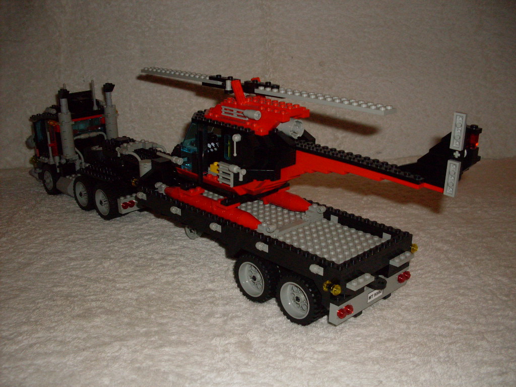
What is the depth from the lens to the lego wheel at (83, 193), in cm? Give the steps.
Opposite edges: (82, 176), (84, 210)
Actual size across the view: about 4.1 cm
Size in pixels = sqrt((84 - 82)^2 + (210 - 176)^2) = 34 px
Focal length: about 570 px
Depth = focal length * actual size / size in pixels = 570 * 4.1 / 34 = 68.7 cm
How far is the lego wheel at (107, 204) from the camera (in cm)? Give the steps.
Opposite edges: (103, 185), (107, 220)
Actual size across the view: about 4.0 cm
Size in pixels = sqrt((107 - 103)^2 + (220 - 185)^2) = 35 px
Depth = focal length * actual size / size in pixels = 570 * 4.0 / 35 = 65.1 cm
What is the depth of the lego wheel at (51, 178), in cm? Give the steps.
Opposite edges: (48, 165), (50, 194)
Actual size across the view: about 3.8 cm
Size in pixels = sqrt((50 - 48)^2 + (194 - 165)^2) = 29 px
Depth = focal length * actual size / size in pixels = 570 * 3.8 / 29 = 74.7 cm
